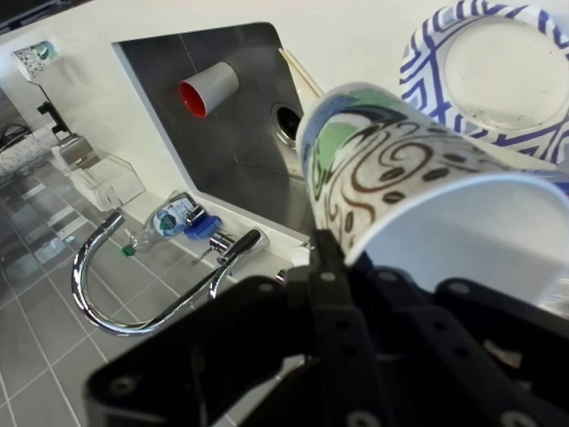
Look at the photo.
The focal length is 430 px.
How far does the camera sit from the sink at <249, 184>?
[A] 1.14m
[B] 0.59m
A
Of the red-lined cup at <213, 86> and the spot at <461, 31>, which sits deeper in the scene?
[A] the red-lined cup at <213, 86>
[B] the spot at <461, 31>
A
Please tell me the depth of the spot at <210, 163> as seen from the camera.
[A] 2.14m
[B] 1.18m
B
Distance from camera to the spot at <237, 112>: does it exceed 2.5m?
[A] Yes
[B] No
B
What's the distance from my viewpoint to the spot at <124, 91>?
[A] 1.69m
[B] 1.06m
B
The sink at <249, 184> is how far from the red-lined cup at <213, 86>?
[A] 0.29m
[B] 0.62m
A
